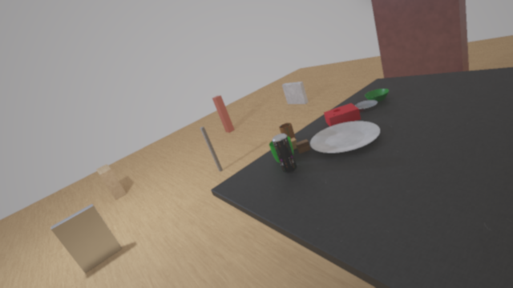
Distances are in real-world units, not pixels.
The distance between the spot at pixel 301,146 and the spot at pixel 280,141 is 17.7 cm.
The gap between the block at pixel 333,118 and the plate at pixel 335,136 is 1.5 cm.
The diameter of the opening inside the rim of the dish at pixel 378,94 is 10.3 cm.
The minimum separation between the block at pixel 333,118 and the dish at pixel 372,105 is 1.8 cm.
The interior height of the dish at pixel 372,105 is 1.5 cm.
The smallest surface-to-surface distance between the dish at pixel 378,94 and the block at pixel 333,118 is 11.1 cm.
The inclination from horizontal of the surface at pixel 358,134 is 2 degrees.
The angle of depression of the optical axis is 21 degrees.
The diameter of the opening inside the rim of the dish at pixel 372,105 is 9.5 cm.
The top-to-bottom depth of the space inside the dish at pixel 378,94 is 3.0 cm.
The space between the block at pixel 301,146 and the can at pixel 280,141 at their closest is 8.8 cm.
